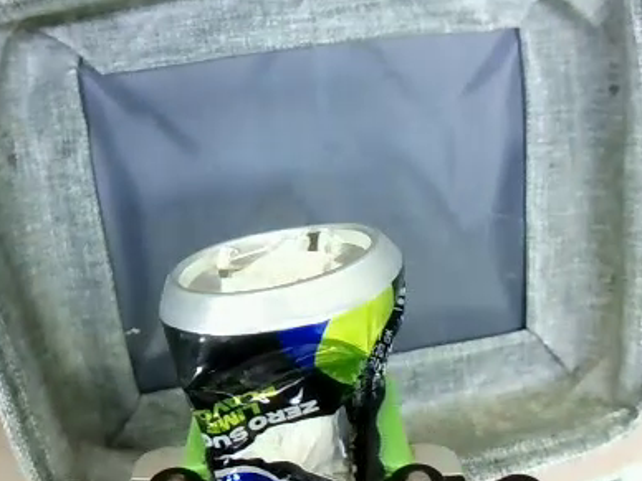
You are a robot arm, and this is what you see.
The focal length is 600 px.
Measured in 3D, the distance from the can at (292, 347) to the point at (502, 265) is 9 inches.
The range from the camera to the can at (292, 347) is 4 inches.
From where the picture was taken, the point at (437, 179) is about 11 inches away.
